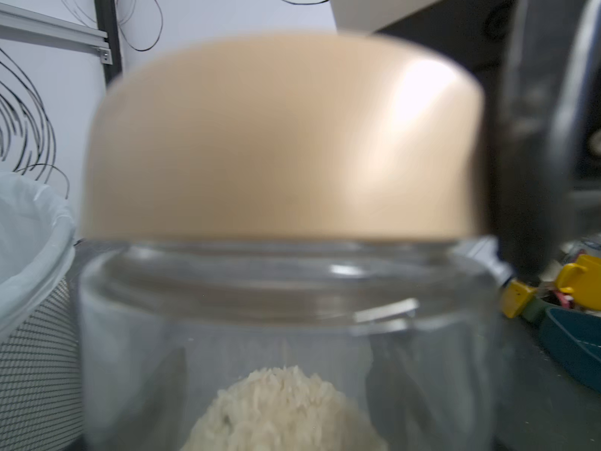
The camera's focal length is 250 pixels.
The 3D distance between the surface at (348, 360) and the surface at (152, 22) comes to seventy-five centimetres.
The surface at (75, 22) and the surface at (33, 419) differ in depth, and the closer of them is the surface at (33, 419).
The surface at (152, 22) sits fifty-six centimetres from the camera.
